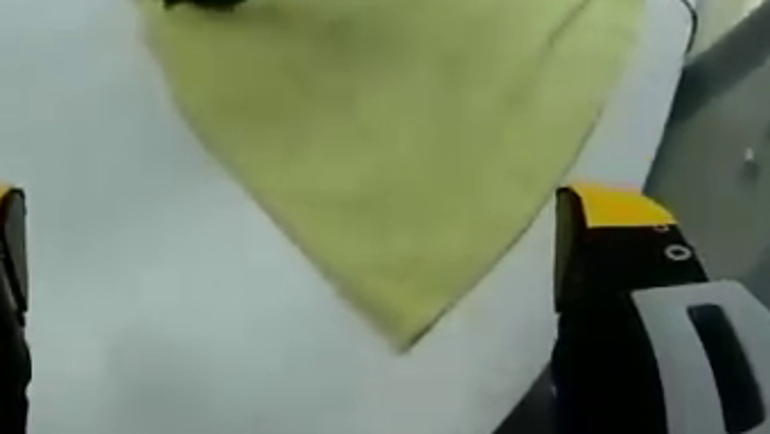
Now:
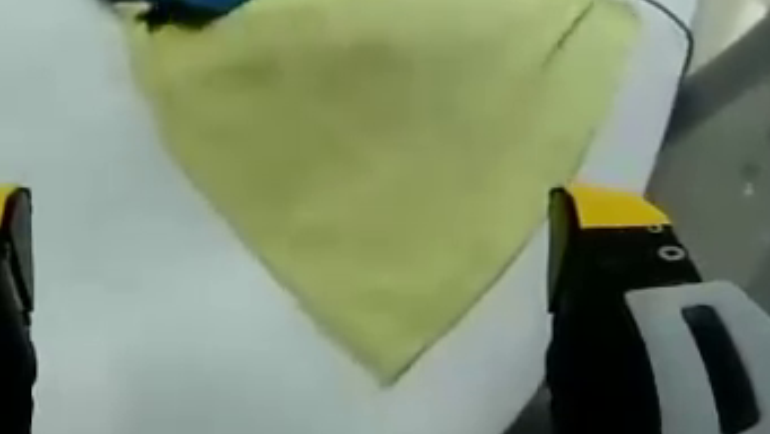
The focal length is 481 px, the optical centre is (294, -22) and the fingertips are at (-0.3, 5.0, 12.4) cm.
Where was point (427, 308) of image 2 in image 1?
[443, 273]
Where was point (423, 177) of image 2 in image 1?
[436, 150]
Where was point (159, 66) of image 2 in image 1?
[176, 43]
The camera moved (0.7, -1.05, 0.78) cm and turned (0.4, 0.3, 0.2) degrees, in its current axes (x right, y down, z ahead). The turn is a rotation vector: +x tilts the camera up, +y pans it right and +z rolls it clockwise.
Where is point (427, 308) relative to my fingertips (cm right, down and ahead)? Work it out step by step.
In image 1: (443, 273)
Lens distortion: too large to triangulate
Depth by eye: about 15.9 cm
Right of the camera: about 5.5 cm
Down from the camera: about 13.6 cm
From the fingertips = (right, down, depth) - fingertips = (5.5, 13.6, 15.9) - (-0.3, 5.0, 12.4) = (5.8, 8.6, 3.5) cm
Between the fingers? no
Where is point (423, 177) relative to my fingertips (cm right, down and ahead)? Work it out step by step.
In image 1: (436, 150)
Lens distortion: too large to triangulate
Depth by eye: about 21.7 cm
Right of the camera: about 6.4 cm
Down from the camera: about 9.8 cm
From the fingertips = (right, down, depth) - fingertips = (6.4, 9.8, 21.7) - (-0.3, 5.0, 12.4) = (6.7, 4.8, 9.3) cm
Between the fingers? no
